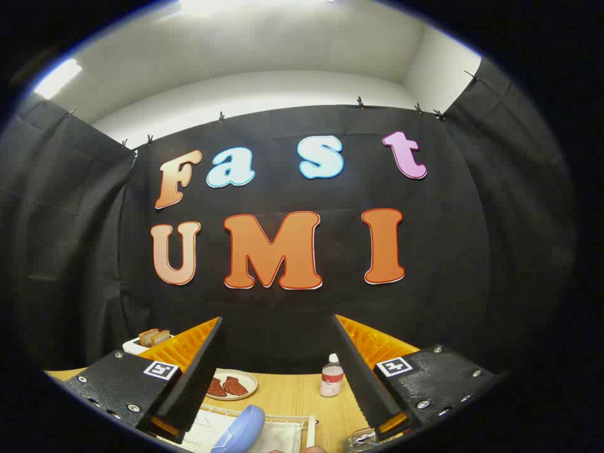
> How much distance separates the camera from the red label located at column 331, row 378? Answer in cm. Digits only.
34.9
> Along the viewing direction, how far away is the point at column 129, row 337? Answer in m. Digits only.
0.560
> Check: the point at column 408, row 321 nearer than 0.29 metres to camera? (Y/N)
N
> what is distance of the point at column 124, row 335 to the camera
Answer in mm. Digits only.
543
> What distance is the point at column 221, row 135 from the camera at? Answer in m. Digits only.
0.820
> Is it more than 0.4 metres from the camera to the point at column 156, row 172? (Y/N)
Y
